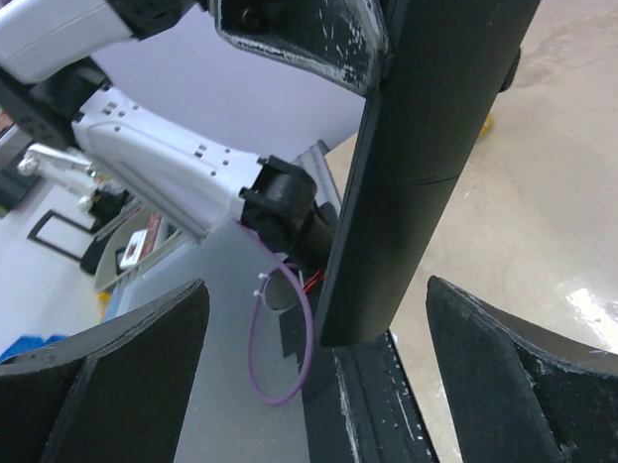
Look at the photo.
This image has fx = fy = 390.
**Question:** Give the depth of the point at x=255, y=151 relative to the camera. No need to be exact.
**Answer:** 0.74 m

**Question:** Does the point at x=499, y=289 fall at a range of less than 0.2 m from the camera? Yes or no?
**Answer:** no

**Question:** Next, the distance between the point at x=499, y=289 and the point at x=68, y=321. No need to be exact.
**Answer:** 2.70 m

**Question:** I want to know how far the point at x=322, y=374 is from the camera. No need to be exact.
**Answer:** 0.40 m

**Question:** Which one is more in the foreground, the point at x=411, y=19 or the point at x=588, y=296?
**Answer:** the point at x=411, y=19

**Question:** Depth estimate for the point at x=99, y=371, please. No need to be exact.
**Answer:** 0.08 m

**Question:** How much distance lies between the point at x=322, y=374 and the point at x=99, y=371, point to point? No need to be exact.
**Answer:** 0.35 m

